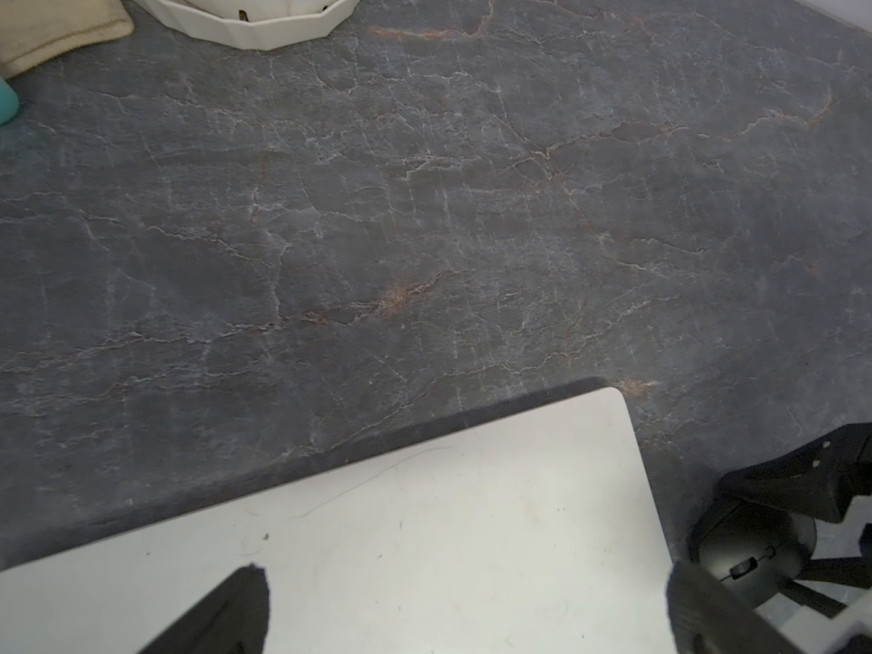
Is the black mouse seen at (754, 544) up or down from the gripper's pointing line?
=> down
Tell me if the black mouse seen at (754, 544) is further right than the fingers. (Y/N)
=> Y
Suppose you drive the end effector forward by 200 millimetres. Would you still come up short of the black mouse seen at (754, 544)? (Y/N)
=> N
